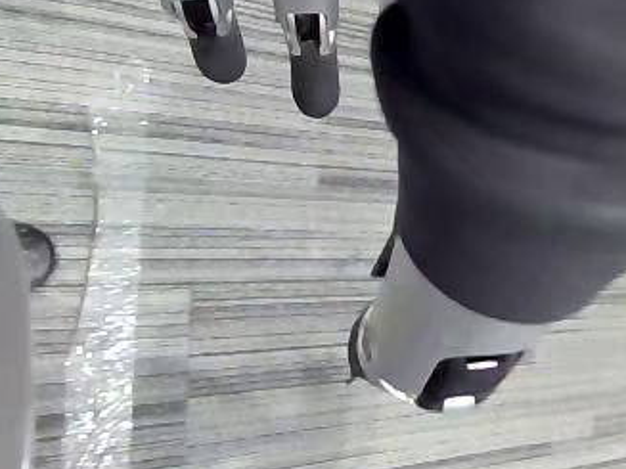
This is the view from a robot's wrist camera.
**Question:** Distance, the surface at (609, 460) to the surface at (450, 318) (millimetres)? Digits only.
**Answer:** 825

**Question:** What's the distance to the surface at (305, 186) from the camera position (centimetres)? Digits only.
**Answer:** 64.8

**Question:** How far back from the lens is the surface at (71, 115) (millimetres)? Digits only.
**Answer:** 549

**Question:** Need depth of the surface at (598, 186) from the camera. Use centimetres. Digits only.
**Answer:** 7.5

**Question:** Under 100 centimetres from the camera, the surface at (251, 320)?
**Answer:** Yes

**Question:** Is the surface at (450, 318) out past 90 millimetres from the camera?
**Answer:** Yes

